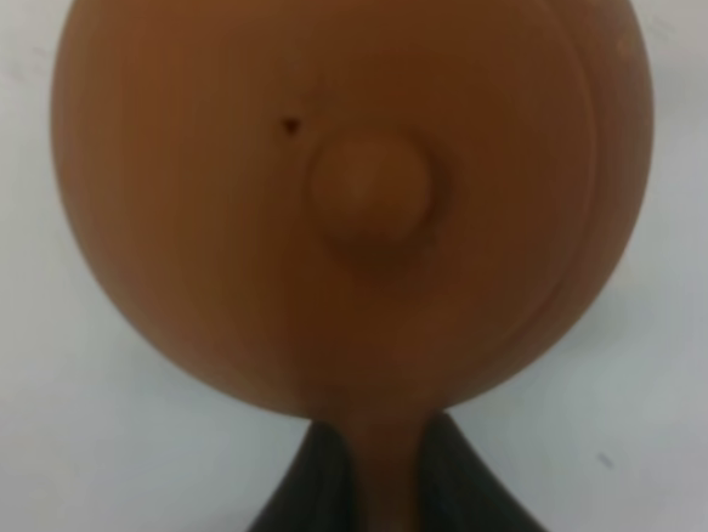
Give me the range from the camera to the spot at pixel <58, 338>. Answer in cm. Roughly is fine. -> Roughly 22 cm.
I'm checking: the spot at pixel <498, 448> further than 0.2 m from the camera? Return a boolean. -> True
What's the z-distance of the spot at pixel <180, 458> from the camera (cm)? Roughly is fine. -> 25 cm.
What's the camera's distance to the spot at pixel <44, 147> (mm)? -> 211 mm.
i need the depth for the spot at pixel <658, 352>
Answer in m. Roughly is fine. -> 0.30 m or so.
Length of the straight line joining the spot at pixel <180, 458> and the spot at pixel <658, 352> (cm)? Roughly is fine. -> Approximately 19 cm.
